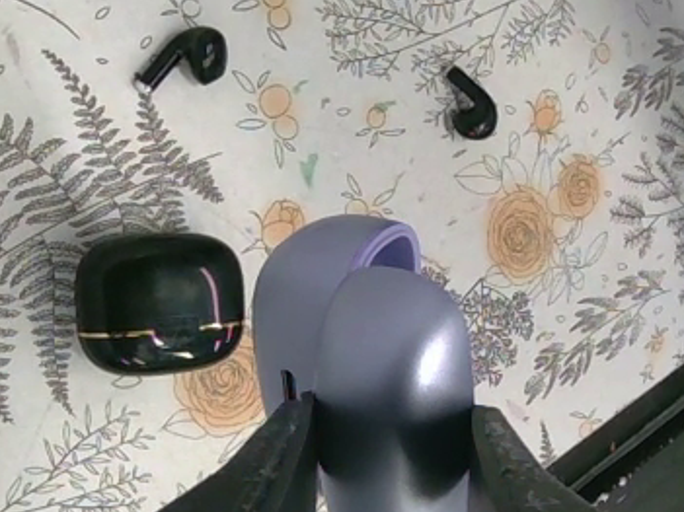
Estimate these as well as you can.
(1) Check if the purple case seen at x=375, y=337 is closer to camera than pixel x=14, y=137. Answer yes or no.
Solution: Yes
(2) Is pixel x=273, y=67 or pixel x=653, y=357 the nearer one?
Solution: Pixel x=273, y=67
(3) Distance from camera: which is greater, pixel x=110, y=437 or pixel x=427, y=232?
Solution: Pixel x=427, y=232
(4) dist pixel x=653, y=357 to the purple case seen at x=375, y=337? I need it in centimetres. A rough figure will do.
Solution: ~33cm
